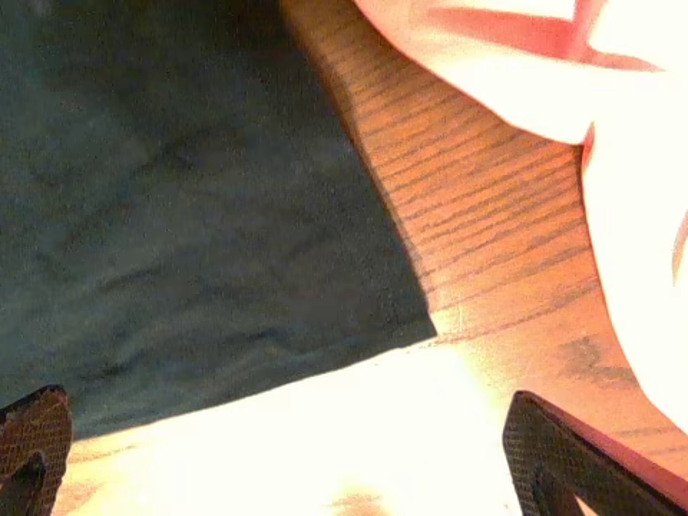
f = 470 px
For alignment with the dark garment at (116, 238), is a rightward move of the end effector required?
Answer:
Nope
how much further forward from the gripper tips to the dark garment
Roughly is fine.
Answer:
Approximately 8 centimetres
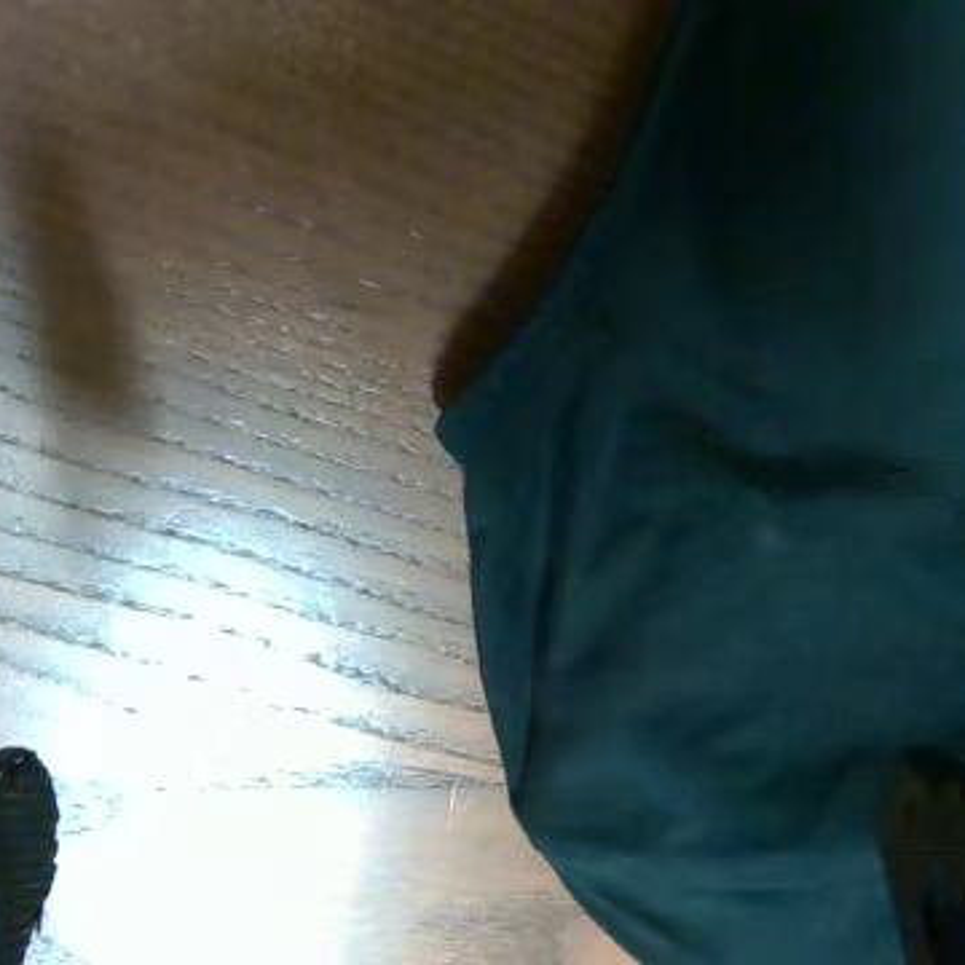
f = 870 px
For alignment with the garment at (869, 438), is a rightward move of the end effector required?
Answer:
Yep
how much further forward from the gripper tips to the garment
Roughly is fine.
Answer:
Approximately 8 centimetres
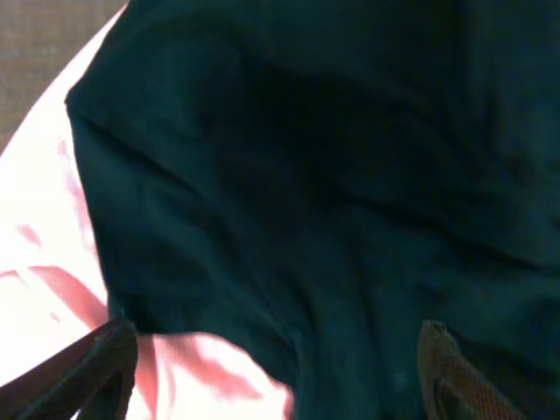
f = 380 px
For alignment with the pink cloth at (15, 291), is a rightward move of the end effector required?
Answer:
Nope
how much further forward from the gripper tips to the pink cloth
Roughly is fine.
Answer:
Approximately 6 centimetres
